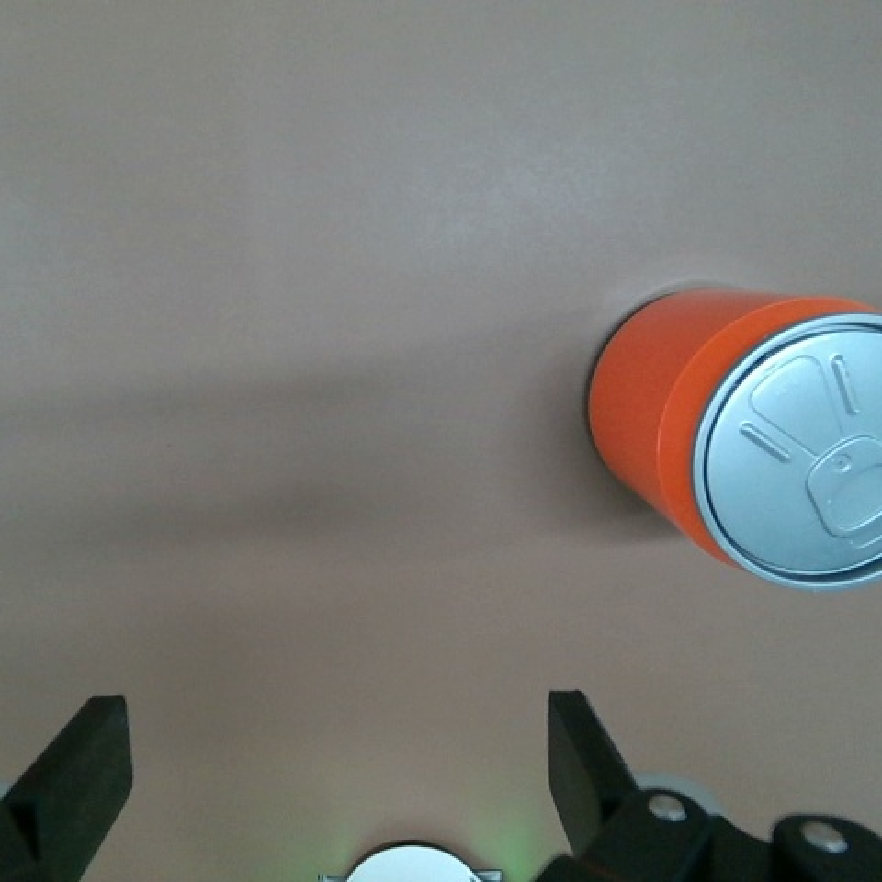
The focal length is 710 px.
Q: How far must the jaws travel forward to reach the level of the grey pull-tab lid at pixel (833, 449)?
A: 0.243 m
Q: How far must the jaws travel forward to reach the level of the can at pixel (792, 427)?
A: 0.243 m
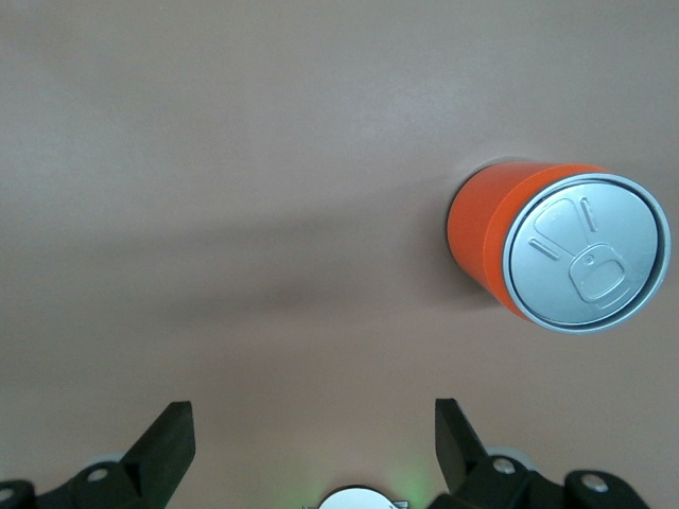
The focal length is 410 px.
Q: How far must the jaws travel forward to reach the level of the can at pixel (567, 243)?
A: 0.242 m
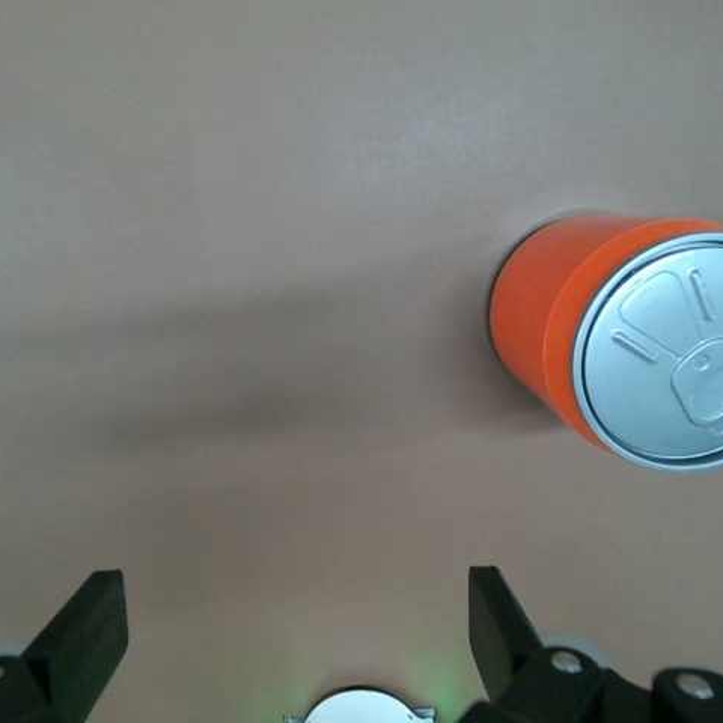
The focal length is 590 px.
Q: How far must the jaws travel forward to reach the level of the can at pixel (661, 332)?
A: 0.222 m
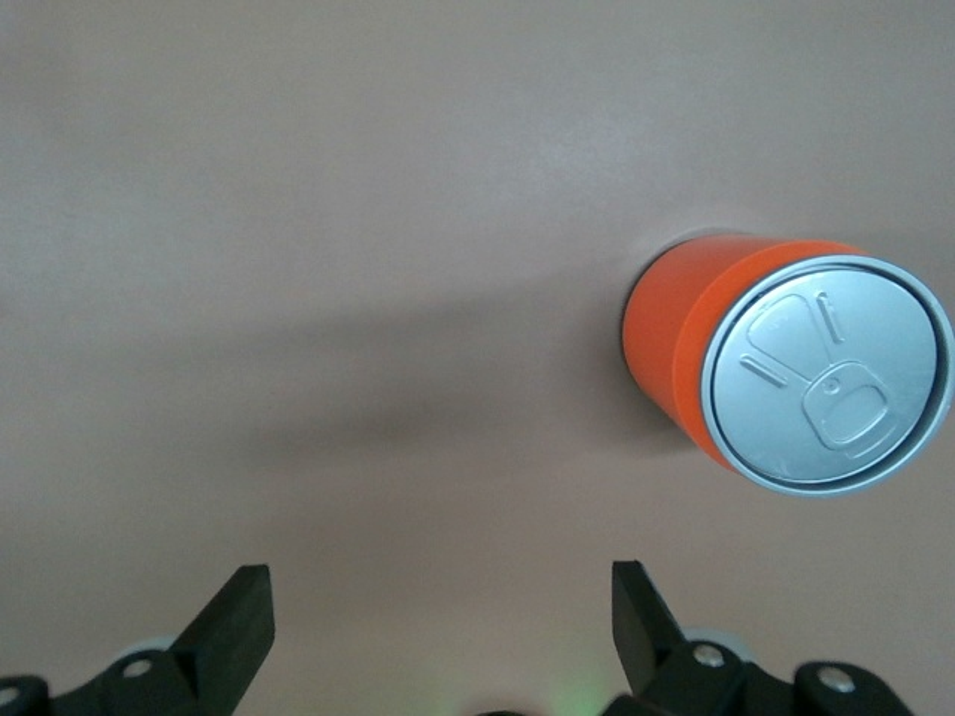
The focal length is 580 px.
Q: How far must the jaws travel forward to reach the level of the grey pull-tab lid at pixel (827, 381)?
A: 0.213 m
